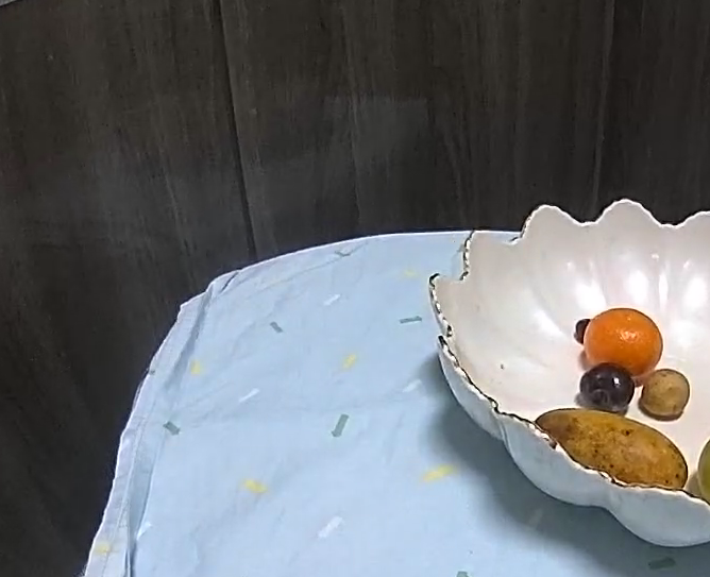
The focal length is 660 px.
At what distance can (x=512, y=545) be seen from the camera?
0.876ft

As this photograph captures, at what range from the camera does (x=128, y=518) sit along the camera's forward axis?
11.47 inches

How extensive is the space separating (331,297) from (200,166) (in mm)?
166

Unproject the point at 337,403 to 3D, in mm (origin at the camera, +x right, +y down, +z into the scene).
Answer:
(-10, 64, 363)

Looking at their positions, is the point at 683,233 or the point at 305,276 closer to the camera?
the point at 683,233

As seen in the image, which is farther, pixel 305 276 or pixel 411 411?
pixel 305 276

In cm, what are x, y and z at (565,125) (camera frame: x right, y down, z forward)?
(23.1, -19.6, 71.0)

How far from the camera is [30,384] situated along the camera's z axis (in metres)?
0.509

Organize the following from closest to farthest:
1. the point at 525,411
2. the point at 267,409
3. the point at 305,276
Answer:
the point at 525,411, the point at 267,409, the point at 305,276

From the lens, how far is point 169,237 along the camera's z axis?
1.754 feet

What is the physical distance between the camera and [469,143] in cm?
65.5

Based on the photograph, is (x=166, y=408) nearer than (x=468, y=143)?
Yes

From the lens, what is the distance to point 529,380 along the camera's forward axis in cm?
35.8

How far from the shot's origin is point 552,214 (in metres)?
0.418

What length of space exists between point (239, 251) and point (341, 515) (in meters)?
0.332

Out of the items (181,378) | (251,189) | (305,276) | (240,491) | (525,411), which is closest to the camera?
(240,491)

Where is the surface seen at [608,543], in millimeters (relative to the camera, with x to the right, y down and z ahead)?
(115, 112, 263)

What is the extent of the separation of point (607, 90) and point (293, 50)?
0.393 meters

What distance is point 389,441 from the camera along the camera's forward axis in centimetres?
33.3

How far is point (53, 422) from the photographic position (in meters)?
0.532

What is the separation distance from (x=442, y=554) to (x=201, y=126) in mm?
386

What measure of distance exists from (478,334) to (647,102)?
0.468m

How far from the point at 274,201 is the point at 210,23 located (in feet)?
0.557
